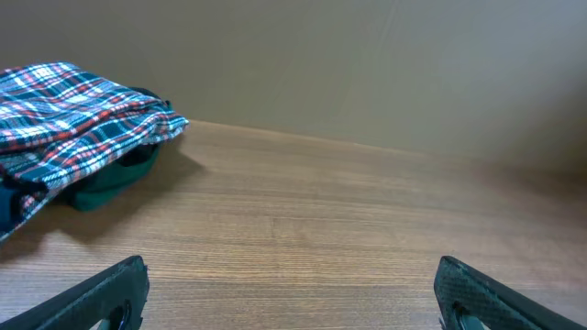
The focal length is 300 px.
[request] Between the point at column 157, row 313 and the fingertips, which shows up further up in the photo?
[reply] The fingertips.
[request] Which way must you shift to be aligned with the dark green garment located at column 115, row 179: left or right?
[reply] Left.
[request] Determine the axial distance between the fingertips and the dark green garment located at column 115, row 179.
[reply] 0.231m.
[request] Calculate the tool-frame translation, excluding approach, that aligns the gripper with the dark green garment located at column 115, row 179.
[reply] 0.208m to the left, 0.093m down.
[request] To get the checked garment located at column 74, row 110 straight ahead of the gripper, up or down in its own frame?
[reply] Down.
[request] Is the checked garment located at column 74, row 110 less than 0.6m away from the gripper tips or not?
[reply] Yes.
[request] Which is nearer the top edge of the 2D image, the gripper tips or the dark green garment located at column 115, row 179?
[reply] The dark green garment located at column 115, row 179.
